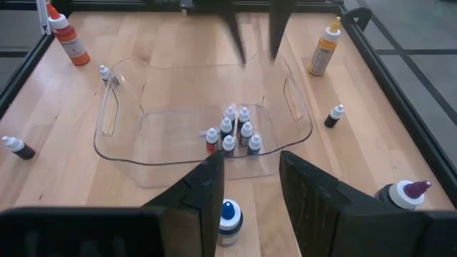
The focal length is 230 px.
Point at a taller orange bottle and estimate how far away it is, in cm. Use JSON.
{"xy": [64, 31], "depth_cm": 42.1}
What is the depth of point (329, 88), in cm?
47.3
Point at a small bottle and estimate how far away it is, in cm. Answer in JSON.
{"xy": [16, 145], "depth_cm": 33.1}
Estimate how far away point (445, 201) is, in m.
0.34
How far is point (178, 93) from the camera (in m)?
0.45
